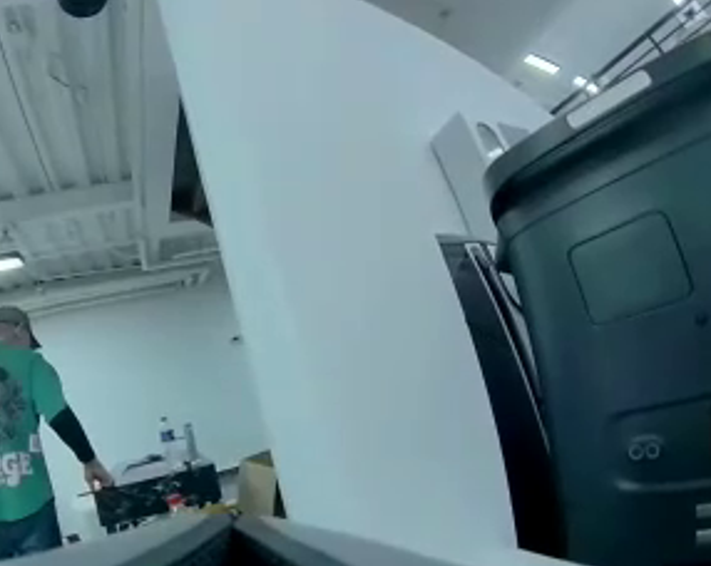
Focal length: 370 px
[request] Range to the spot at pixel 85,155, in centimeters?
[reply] Looks like 194.7 cm.
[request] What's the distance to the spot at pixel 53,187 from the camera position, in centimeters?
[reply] Maybe 202.0 cm.
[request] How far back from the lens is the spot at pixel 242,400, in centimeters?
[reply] Maybe 327.1 cm.
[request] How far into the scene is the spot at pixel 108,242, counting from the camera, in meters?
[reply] The camera is 2.782 m from the spot at pixel 108,242.
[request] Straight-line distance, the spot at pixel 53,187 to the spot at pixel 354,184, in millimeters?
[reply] They're about 2582 mm apart.
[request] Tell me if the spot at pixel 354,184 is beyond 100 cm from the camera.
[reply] no
